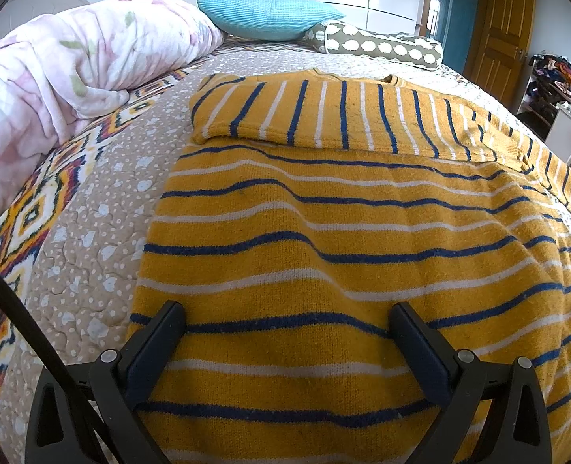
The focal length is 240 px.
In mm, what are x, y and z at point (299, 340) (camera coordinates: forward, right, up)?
(87, 6, -42)

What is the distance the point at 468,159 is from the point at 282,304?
230 mm

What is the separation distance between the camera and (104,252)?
0.126 metres

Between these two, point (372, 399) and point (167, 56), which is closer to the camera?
point (372, 399)

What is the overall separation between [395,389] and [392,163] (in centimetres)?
16.1

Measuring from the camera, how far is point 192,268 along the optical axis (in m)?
0.114

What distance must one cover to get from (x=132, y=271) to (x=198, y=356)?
0.067 meters

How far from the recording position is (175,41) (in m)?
0.364

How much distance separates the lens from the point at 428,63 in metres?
0.529

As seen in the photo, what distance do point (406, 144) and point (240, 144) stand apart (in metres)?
0.144

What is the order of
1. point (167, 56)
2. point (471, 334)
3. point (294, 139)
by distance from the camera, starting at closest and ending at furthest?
point (471, 334), point (294, 139), point (167, 56)

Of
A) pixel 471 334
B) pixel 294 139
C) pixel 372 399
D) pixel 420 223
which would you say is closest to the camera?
pixel 372 399

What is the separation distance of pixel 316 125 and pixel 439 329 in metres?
0.174

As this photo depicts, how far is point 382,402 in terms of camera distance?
6.8 centimetres

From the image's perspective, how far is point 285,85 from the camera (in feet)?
0.692

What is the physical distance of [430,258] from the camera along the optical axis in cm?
12.1

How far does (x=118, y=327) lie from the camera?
0.098 meters

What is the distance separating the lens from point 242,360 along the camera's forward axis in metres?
0.088

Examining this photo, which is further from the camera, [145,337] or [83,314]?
[83,314]

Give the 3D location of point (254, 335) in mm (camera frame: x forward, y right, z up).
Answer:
(92, -13, -42)

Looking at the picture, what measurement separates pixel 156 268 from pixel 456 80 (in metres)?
0.931

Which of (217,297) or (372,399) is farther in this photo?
(217,297)

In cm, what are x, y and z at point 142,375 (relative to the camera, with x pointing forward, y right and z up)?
(6.3, -5.0, -5.0)
